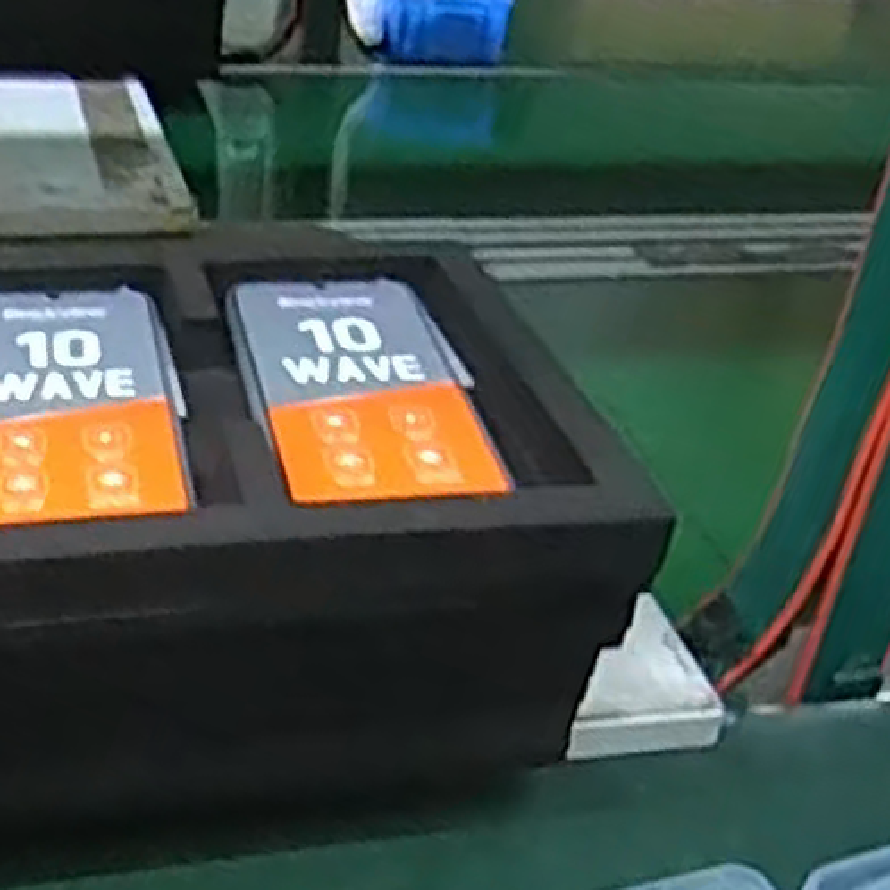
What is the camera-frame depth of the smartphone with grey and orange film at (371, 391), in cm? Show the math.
Edge pixels: (231, 288), (512, 488)
Actual size parallel to the image plane ≈ 12.9 cm
Apparent size = sqrt((512 - 231)^2 + (488 - 288)^2) = 345 px
Focal length ≈ 1360 px
Distance = focal length * actual size / apparent size = 1360 * 12.9 / 345 = 50.9 cm
